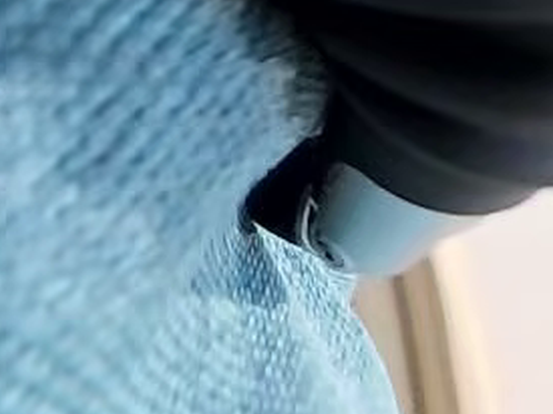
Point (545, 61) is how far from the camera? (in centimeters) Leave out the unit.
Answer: 7.2
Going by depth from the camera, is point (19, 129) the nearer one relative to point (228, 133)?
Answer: Yep
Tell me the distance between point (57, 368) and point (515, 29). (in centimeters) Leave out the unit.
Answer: 6.1
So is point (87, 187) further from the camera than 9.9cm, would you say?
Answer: Nope
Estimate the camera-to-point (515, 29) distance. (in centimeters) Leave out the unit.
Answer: 7.2
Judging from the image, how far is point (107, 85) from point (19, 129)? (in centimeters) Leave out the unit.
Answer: 1.2
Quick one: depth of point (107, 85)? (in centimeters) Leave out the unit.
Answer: 6.8
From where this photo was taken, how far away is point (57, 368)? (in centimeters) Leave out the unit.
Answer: 6.8
